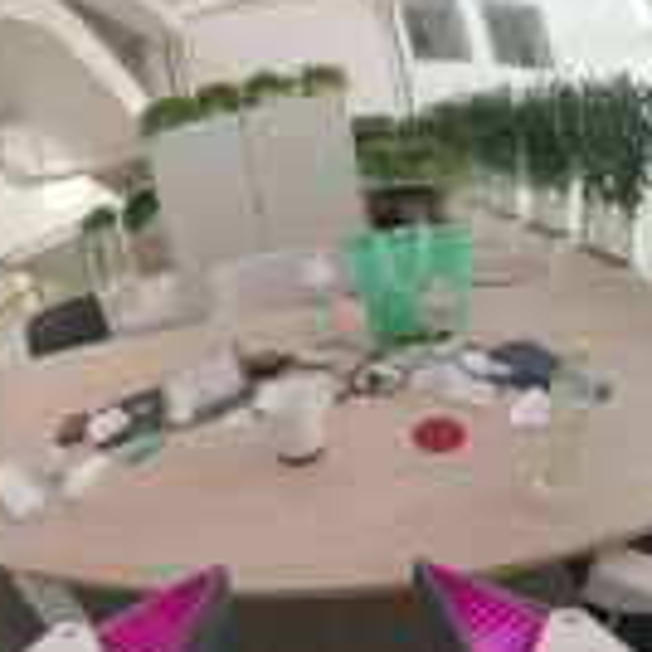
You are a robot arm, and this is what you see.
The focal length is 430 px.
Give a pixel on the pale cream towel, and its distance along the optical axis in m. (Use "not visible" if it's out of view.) not visible
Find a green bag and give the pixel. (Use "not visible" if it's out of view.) <416, 289>
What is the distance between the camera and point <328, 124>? 3.02 metres
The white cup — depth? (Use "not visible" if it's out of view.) 0.63 metres
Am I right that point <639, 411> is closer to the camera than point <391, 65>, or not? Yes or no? Yes
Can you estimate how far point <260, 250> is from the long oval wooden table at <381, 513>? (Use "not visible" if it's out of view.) 2.96 metres
